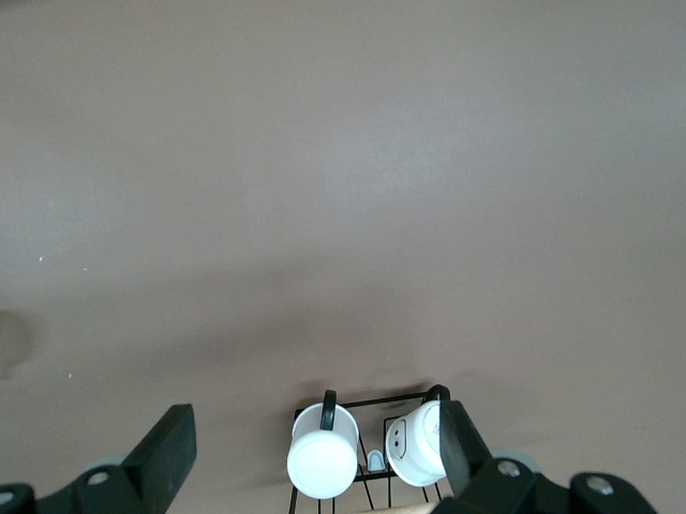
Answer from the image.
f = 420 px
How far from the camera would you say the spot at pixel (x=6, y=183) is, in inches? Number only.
23.5

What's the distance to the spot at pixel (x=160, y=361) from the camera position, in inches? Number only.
25.2

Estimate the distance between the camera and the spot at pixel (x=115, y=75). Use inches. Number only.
22.7

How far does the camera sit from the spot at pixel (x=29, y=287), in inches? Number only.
24.4

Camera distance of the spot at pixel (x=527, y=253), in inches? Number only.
24.5

